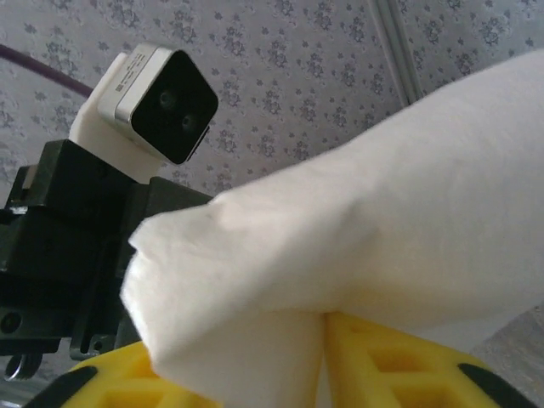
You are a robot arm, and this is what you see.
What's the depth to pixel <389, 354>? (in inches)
Roughly 2.8 inches.
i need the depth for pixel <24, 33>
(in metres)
Roughly 0.440 metres.
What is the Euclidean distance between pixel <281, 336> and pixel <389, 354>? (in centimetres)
Roughly 2.4 centimetres.
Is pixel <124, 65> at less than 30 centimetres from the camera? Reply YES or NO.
YES.
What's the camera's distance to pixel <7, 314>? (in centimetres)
Roughly 10.0 centimetres.
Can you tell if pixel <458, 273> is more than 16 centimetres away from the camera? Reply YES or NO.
NO.
